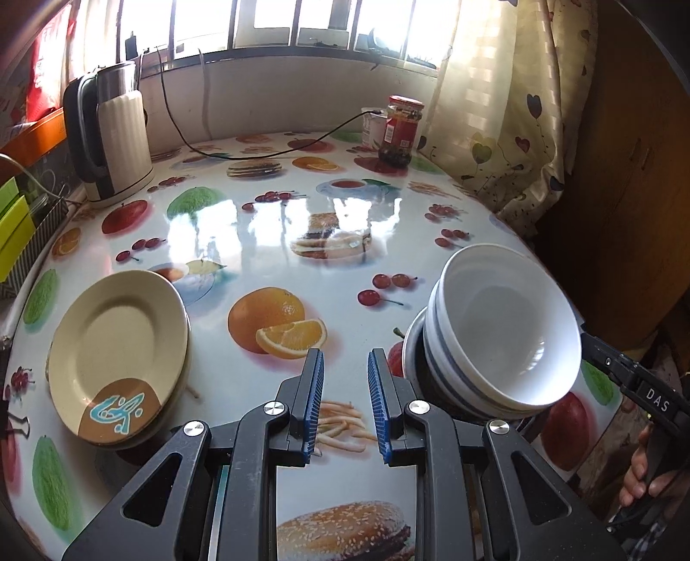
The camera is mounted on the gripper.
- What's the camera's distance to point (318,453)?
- It's 0.147 m away.
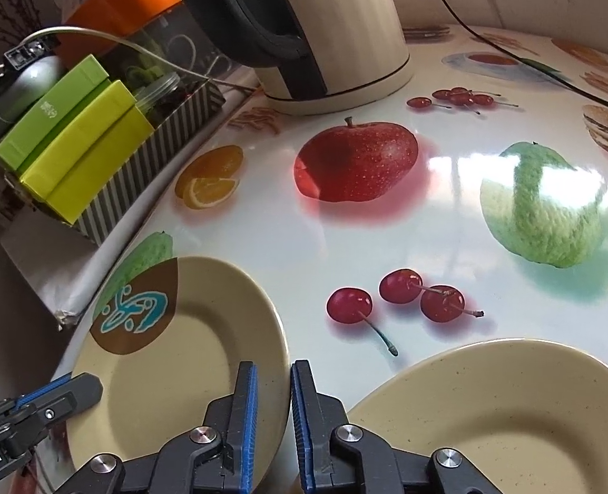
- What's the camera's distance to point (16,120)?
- It's 0.245 m away.
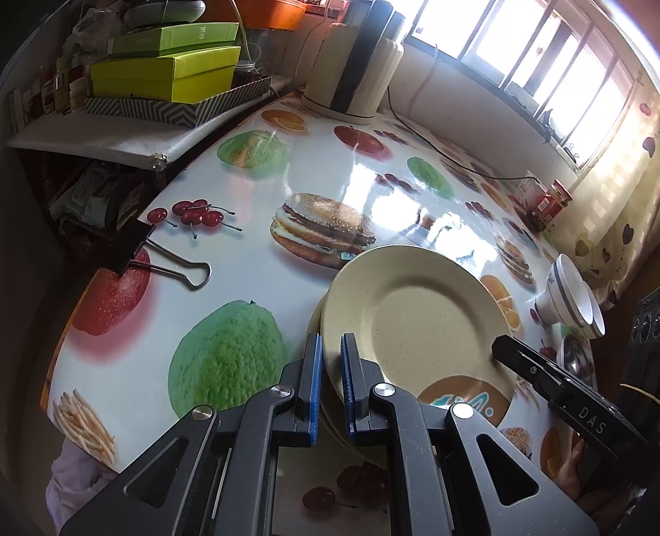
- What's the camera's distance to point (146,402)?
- It's 0.106 m away.
